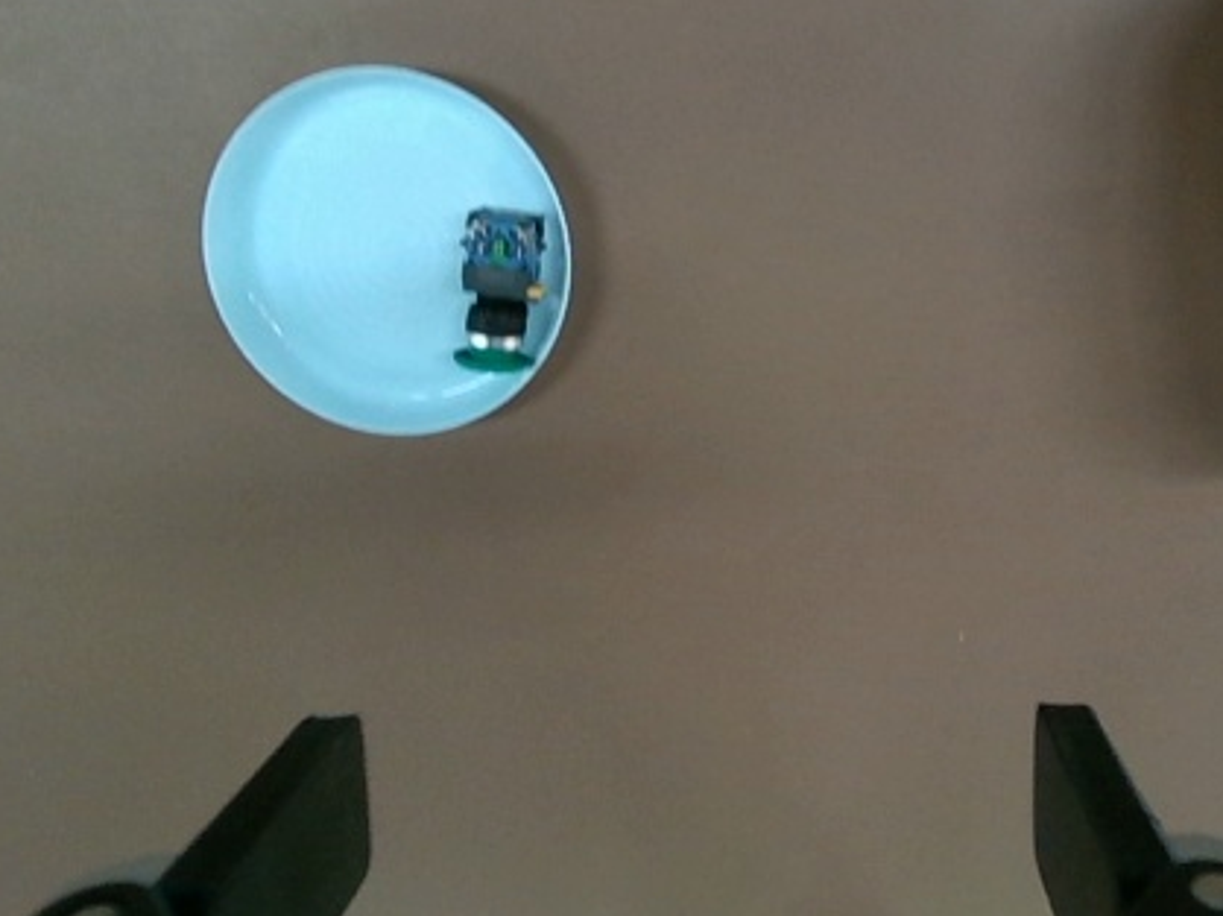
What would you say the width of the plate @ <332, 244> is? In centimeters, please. 18.7 centimeters
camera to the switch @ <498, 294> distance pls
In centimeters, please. 54.6 centimeters
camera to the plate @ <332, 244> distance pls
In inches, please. 22.8 inches
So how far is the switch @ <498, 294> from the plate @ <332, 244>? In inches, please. 4.1 inches
